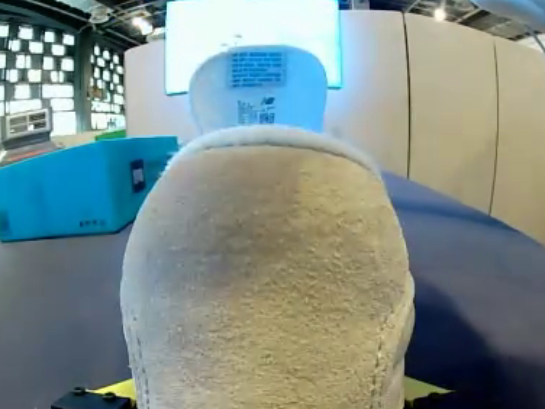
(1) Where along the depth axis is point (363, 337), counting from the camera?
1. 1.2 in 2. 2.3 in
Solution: 2. 2.3 in
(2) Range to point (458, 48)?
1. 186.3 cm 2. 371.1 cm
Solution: 1. 186.3 cm
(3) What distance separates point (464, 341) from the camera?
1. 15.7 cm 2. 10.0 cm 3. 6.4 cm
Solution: 1. 15.7 cm
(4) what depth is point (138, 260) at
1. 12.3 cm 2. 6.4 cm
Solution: 2. 6.4 cm
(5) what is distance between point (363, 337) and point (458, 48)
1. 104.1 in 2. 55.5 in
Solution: 1. 104.1 in
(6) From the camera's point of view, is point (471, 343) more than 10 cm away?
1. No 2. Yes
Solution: 2. Yes
